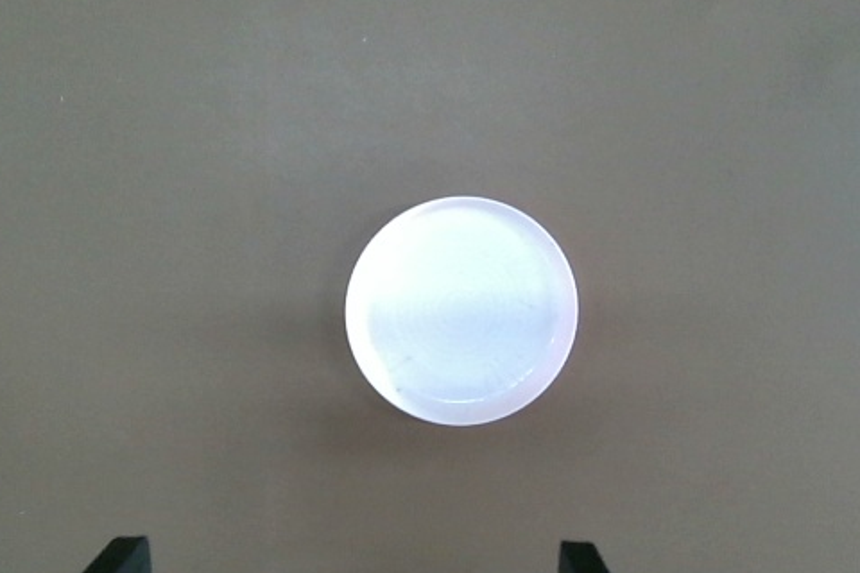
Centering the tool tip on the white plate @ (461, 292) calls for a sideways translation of 5.8 centimeters right.
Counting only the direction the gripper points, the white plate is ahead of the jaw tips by 40.5 centimeters.
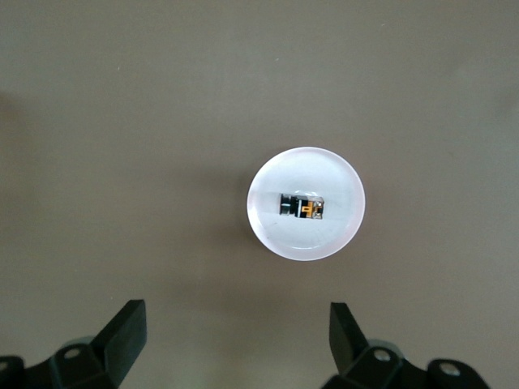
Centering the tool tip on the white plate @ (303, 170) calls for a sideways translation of 8.0 centimeters right.
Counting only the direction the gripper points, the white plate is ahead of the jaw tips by 34.0 centimeters.
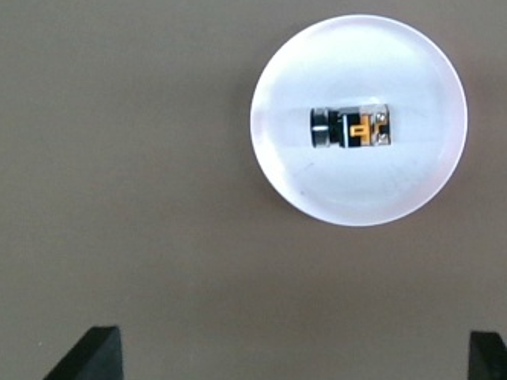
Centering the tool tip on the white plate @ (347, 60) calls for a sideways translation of 2.1 centimeters right.
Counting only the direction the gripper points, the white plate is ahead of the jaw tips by 35.2 centimeters.
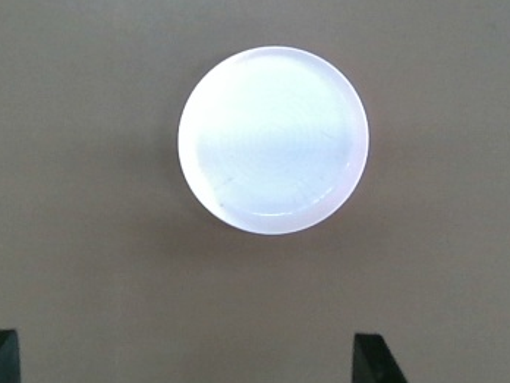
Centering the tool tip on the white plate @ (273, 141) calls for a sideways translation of 5.8 centimeters right.
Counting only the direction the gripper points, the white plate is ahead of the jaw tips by 40.5 centimeters.
